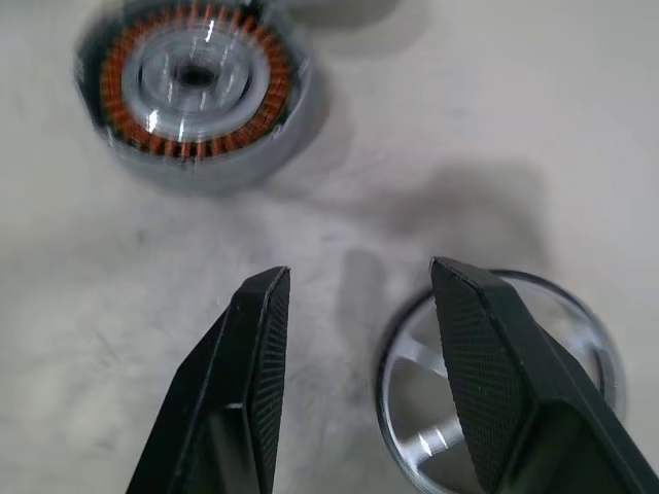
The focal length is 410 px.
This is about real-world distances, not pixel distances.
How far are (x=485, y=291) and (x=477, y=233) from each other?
11.5 cm

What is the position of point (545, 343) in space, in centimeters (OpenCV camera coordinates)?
(3.5, 1.5, 6.5)

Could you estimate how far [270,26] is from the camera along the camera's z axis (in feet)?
0.617

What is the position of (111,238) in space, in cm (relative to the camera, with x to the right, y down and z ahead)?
(-9.1, -0.4, 17.2)

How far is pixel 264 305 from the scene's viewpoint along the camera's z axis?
7.6cm

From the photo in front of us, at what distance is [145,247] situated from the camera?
0.171 m

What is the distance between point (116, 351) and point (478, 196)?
169 millimetres

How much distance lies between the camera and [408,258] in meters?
0.176

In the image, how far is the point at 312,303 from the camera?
16.7 cm

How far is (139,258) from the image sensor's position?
17.0cm

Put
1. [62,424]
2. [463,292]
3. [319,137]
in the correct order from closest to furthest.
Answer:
[463,292] → [62,424] → [319,137]

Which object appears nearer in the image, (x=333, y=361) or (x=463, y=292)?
(x=463, y=292)

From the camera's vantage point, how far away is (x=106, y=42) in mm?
178

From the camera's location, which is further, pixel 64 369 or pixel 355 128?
pixel 355 128

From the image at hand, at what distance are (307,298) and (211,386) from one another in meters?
0.105

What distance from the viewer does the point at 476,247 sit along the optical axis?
18.0cm

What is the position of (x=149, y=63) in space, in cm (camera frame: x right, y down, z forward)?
(-7.8, -8.2, 17.9)

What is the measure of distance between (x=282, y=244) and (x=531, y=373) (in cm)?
12.4

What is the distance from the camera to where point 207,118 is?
16.8cm

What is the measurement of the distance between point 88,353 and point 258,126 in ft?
0.375

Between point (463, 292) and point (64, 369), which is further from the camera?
point (64, 369)

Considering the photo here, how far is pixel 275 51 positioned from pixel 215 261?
0.321 ft

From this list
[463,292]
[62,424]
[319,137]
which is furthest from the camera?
[319,137]
